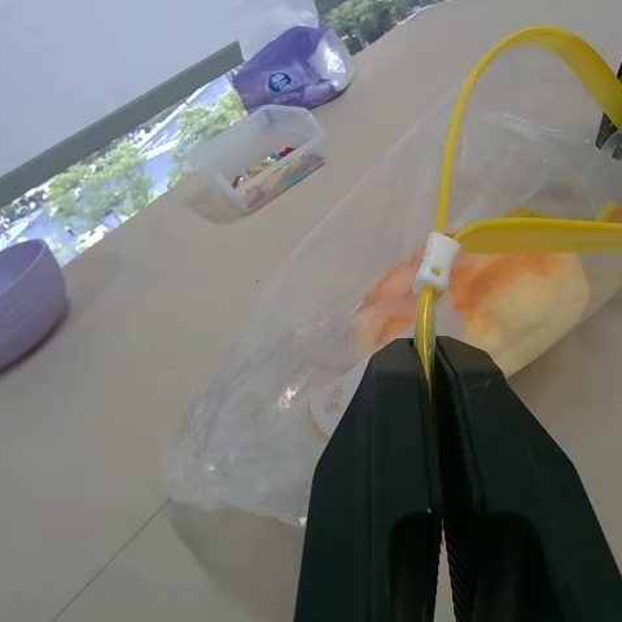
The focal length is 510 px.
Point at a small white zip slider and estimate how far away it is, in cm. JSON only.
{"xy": [442, 249], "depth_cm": 10.0}
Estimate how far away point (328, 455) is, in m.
0.068
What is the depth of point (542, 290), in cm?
17.3
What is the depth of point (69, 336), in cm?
41.0
